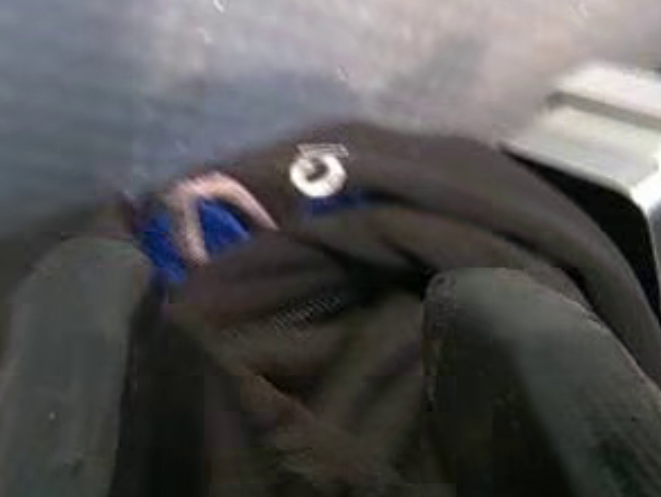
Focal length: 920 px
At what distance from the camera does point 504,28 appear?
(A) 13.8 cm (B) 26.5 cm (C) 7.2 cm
(B) 26.5 cm
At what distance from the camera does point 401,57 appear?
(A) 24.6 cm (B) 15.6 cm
(A) 24.6 cm
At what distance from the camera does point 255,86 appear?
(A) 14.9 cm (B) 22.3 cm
(B) 22.3 cm
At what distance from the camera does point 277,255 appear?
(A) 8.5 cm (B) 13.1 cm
(B) 13.1 cm
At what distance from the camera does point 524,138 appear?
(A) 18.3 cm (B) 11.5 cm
(A) 18.3 cm
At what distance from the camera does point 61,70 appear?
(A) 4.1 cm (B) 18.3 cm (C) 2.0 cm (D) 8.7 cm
(B) 18.3 cm
